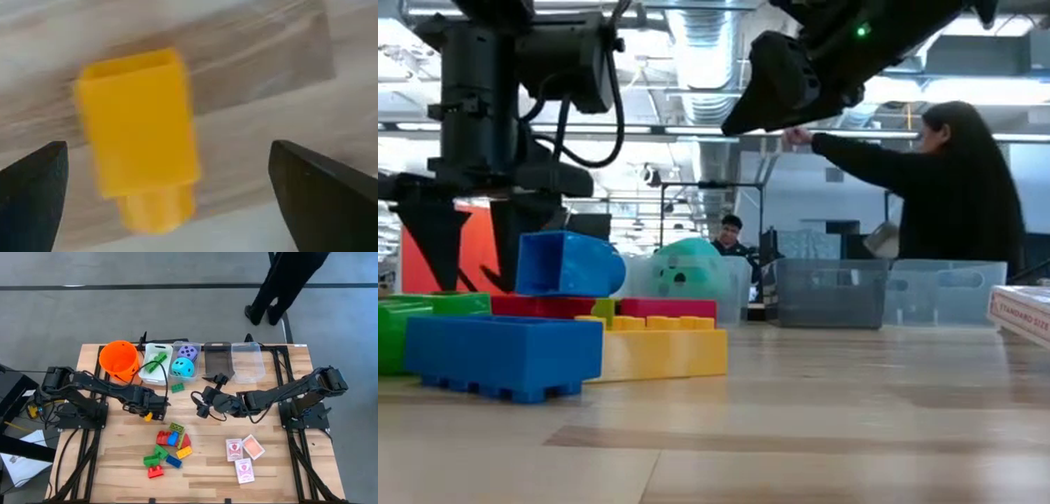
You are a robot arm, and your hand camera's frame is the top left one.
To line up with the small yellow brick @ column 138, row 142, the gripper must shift left.
